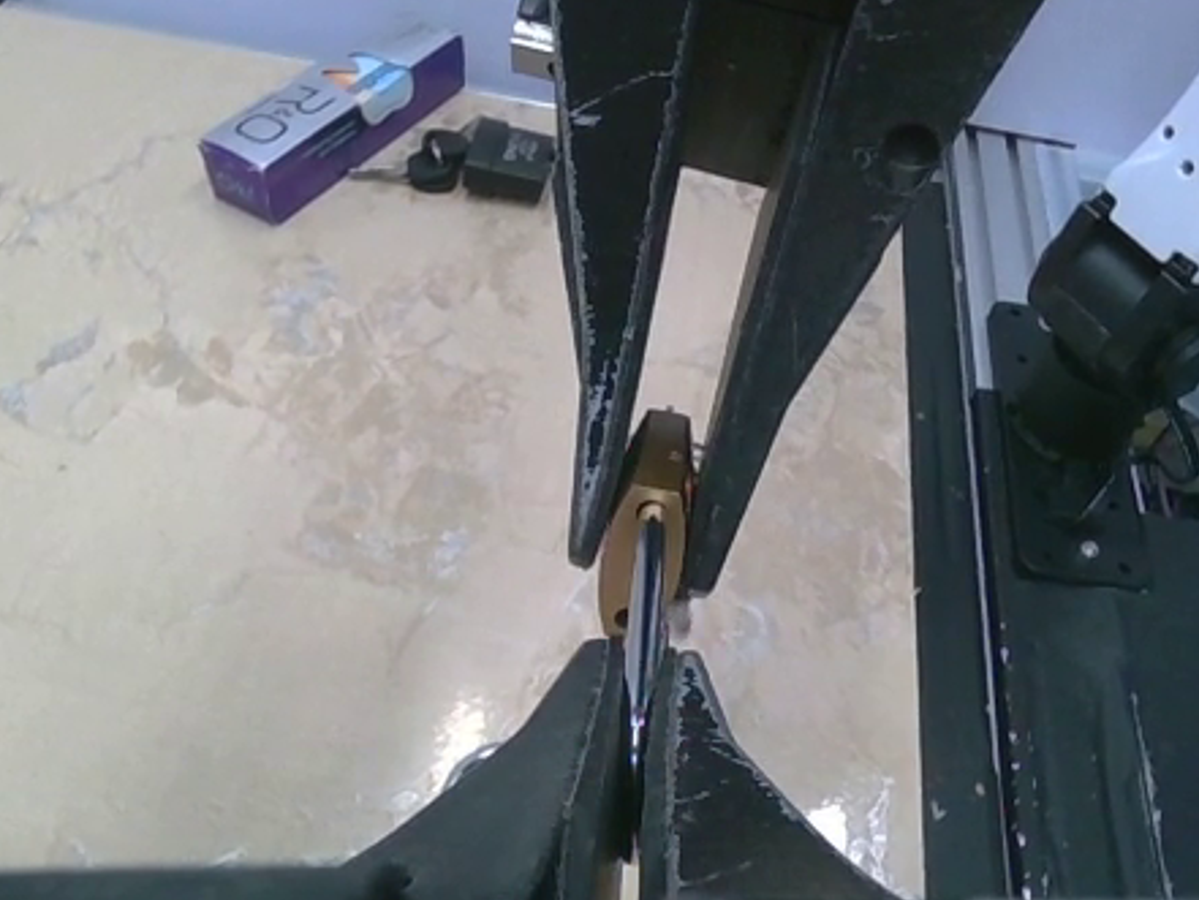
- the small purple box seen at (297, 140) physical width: 6.1 cm.
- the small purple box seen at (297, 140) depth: 60.0 cm.
